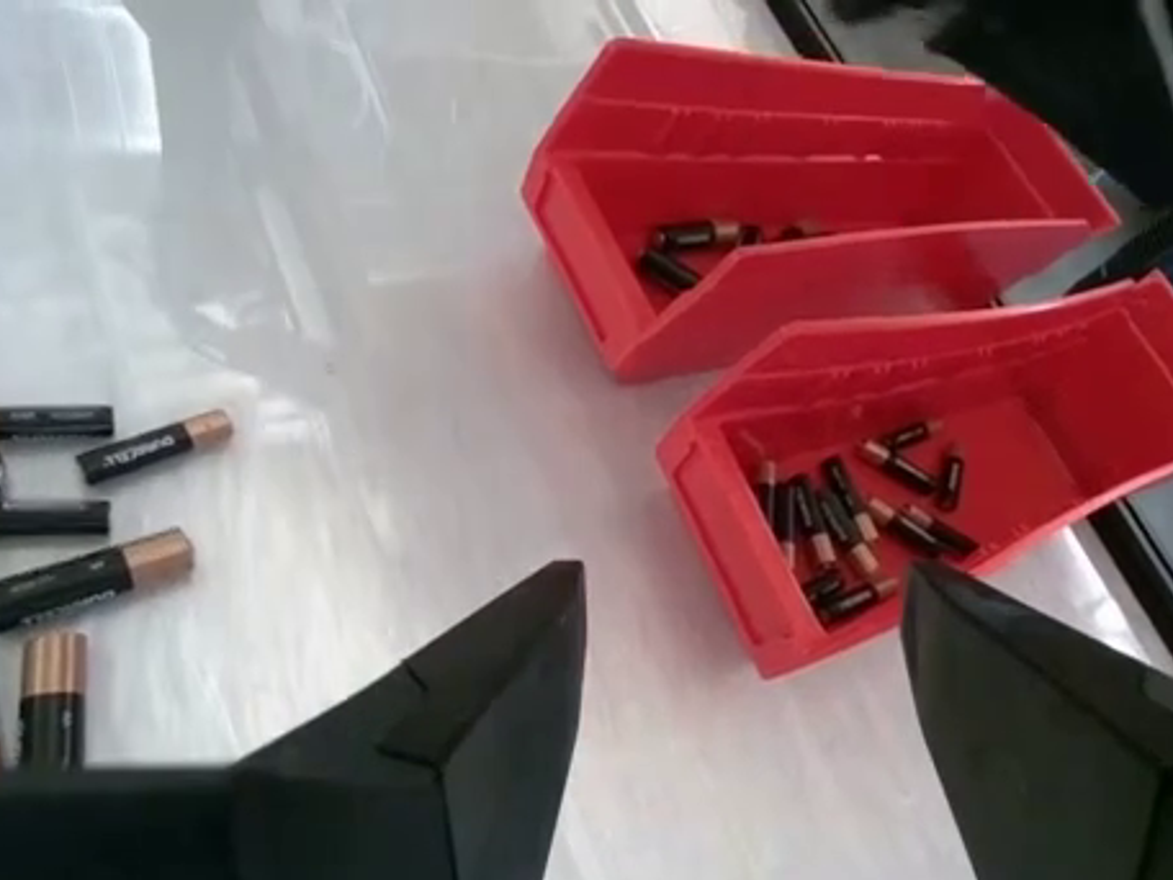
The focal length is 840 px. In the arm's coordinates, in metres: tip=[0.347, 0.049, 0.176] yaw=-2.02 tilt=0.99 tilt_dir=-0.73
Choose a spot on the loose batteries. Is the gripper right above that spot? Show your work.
Loose batteries: pixel (24, 521)
Going straight down, the gripper lands at: (468, 817)
Offset right in the picture ≈ -0.135 m
Offset up in the picture ≈ 0.065 m
Picture right, in the arm's axes = (cos(yaw), sin(yaw)) = (cos(-2.02), sin(-2.02)) = (-0.434, -0.901)
Picture up, in the arm's axes = (-sin(yaw), cos(yaw)) = (0.901, -0.434)
Move = offset right × picture right + offset up × picture up = -0.135 × (-0.434, -0.901) + 0.065 × (0.901, -0.434) = (0.117, 0.093) m
Goal = tip + move = (0.347, 0.049) + (0.117, 0.093) = (0.464, 0.142) m
Length of the move = √(0.117² + 0.093²) = 0.149 m
Lined up (within 0.02 m)? 0.149 ≥ 0.02, so no
